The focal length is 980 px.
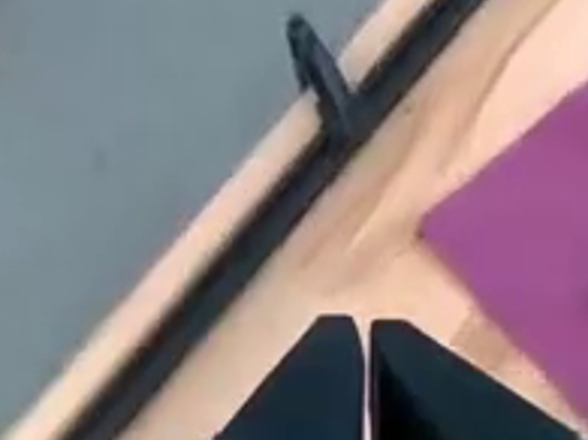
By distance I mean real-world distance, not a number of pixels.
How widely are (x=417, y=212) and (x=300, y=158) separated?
0.067m

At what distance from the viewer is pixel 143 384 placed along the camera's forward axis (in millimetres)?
487

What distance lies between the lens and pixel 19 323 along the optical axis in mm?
1355

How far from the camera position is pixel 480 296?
48.6 cm

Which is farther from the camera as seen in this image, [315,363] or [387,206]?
[387,206]

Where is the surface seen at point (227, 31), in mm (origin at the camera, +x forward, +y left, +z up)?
(1468, 101, 285)

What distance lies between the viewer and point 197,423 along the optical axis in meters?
0.483

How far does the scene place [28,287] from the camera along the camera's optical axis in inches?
53.96

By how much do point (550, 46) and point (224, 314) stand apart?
0.226m

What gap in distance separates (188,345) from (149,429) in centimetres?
4.5

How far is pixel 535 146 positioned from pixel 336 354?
0.436 meters

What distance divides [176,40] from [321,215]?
1020mm

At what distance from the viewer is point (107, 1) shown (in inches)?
59.56

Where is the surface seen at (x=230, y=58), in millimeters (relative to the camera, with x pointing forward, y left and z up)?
(1453, 96, 241)

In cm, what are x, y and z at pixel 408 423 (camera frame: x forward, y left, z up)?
(8.5, -1.0, -1.8)

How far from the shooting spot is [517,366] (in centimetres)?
47.4

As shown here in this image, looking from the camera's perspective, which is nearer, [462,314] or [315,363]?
[315,363]

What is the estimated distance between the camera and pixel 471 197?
1.650 feet

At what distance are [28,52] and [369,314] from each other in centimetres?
114.5

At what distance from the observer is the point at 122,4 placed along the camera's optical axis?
1.507 metres
